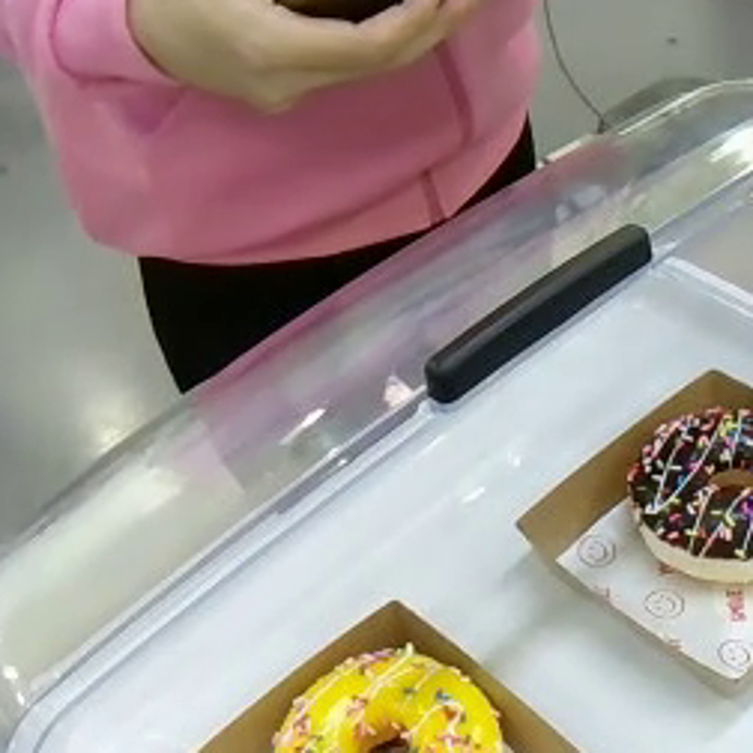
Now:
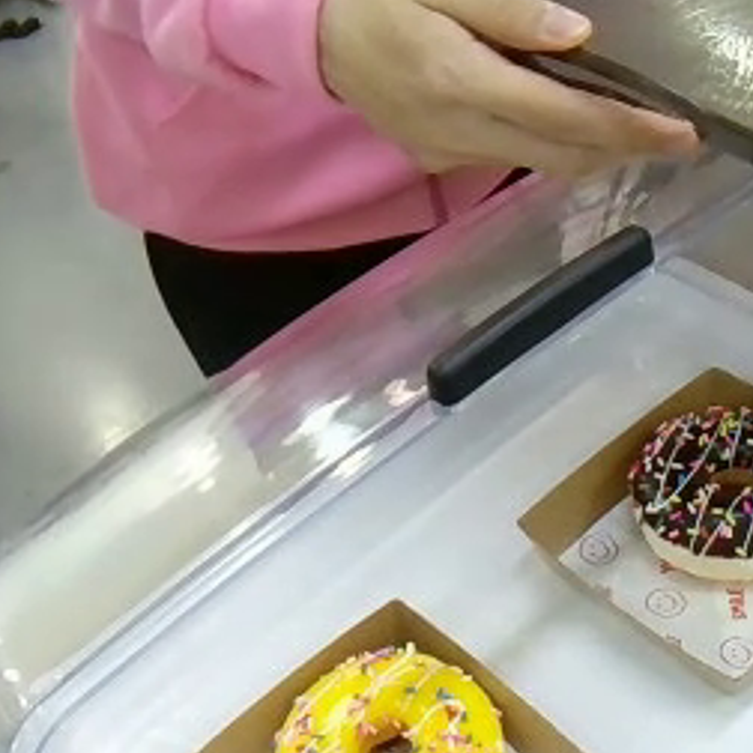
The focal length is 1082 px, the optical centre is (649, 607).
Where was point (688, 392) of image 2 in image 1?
[688, 394]
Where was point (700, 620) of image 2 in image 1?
[699, 621]
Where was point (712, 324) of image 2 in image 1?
[711, 326]
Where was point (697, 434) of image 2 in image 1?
[696, 436]
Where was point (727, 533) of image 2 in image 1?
[726, 534]
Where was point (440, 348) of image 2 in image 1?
[437, 346]
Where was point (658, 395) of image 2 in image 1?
[658, 397]
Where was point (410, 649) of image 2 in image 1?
[409, 650]
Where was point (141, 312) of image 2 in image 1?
[140, 315]
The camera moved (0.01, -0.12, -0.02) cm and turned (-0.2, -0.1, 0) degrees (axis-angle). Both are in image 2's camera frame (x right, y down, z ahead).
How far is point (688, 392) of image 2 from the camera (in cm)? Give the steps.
Match in image 1: (688, 394)
Lens distortion: small
Corrected for the turn = (688, 394) rotated by (0.2, 0.1, 0) degrees = (690, 390)
Disparity in x = 690 - 688 = 2 px, too small to triangulate
Estimated depth ≈ 53.4 cm
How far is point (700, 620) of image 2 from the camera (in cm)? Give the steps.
Match in image 1: (699, 621)
Lens distortion: small
Corrected for the turn = (699, 621) rotated by (0.2, 0.1, 0) degrees = (701, 617)
Disparity in y = 617 - 620 = -3 px, too small to triangulate
Estimated depth ≈ 48.8 cm
